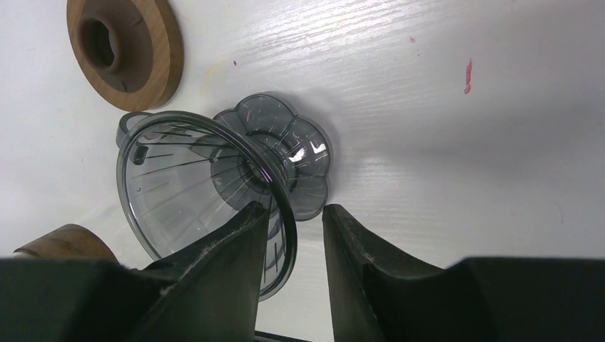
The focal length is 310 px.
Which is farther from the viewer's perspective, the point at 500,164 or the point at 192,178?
the point at 192,178

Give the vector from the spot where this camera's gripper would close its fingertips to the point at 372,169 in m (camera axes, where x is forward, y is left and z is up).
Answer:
(0.043, -0.048, 0.018)

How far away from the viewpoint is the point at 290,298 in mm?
266

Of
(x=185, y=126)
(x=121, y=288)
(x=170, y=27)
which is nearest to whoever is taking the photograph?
(x=121, y=288)

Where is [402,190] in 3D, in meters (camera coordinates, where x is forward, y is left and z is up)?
(0.190, -0.063, -0.013)

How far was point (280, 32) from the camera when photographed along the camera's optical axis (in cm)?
18.3

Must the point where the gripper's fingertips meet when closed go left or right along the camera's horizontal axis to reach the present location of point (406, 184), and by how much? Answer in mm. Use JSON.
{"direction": "right", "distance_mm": 67}

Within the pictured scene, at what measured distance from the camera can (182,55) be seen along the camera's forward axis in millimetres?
214

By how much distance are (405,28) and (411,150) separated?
66 millimetres

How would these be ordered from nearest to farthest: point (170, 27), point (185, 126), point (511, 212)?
point (185, 126), point (511, 212), point (170, 27)

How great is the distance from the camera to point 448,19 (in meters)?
0.149

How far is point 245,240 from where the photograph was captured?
95 millimetres

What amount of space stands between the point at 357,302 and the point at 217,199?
0.151 meters

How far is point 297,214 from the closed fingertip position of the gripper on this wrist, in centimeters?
5.9

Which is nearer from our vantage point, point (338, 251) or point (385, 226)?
point (338, 251)

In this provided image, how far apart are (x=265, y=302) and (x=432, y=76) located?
23.2 cm

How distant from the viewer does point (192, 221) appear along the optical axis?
190 millimetres

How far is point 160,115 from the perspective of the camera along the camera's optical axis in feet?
0.454

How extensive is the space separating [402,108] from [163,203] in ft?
0.484

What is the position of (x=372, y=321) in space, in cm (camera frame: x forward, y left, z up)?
(5.7, -1.3, -2.8)

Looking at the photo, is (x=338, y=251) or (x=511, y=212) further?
(x=511, y=212)

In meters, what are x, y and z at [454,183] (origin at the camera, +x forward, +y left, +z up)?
(0.176, -0.089, -0.008)

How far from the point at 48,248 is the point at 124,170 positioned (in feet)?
0.293

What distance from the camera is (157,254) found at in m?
0.175

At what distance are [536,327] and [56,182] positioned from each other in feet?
1.420

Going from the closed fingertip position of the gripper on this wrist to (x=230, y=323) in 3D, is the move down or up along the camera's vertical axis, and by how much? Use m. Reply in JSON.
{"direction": "down", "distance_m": 0.018}

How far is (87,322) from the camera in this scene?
0.029 metres
